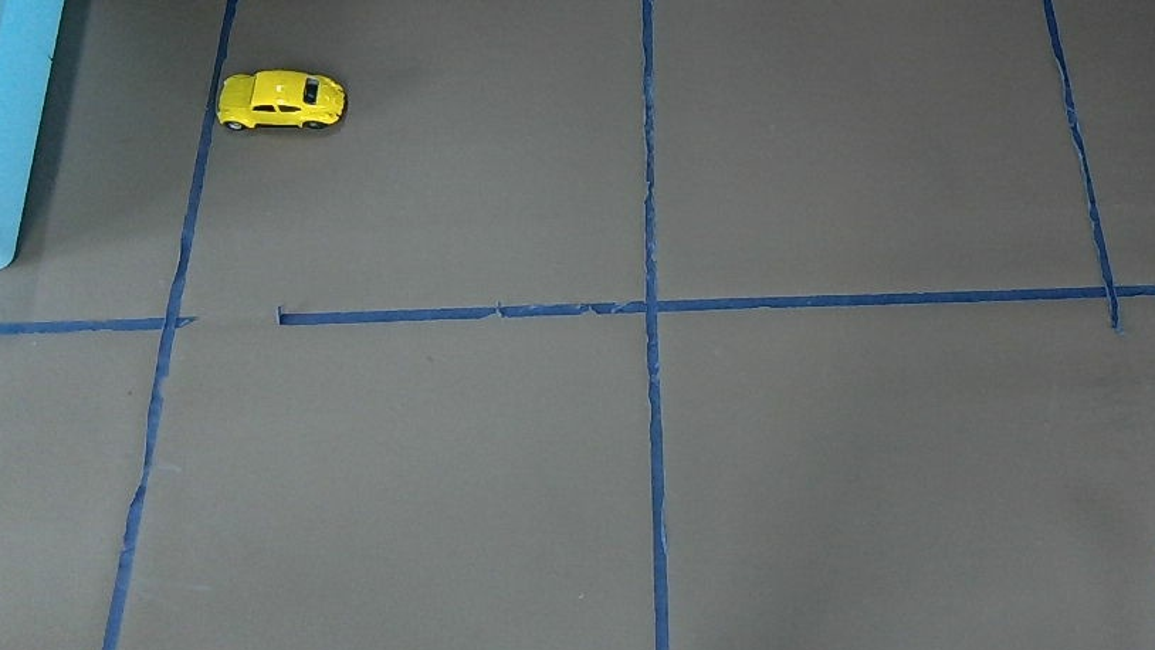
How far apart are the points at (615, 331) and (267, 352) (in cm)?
28.5
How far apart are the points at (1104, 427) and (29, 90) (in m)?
0.965
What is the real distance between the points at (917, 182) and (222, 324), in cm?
60.6
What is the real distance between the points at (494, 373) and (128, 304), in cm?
30.9
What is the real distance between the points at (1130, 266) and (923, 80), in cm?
25.0
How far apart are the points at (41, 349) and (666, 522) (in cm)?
52.2
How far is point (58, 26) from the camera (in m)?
0.911
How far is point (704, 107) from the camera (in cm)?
91.5
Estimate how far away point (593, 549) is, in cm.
75.3
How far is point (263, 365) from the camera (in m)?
0.802
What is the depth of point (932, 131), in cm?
91.8
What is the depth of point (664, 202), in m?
0.875
